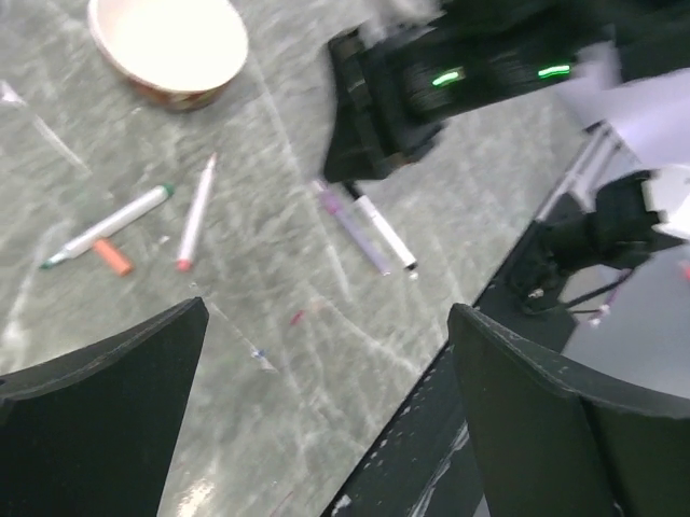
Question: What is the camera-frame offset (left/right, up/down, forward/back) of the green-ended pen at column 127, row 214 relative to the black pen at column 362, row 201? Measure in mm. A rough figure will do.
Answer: 192 mm to the left, 24 mm down and 97 mm back.

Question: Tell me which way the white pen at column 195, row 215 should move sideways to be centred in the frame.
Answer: Right.

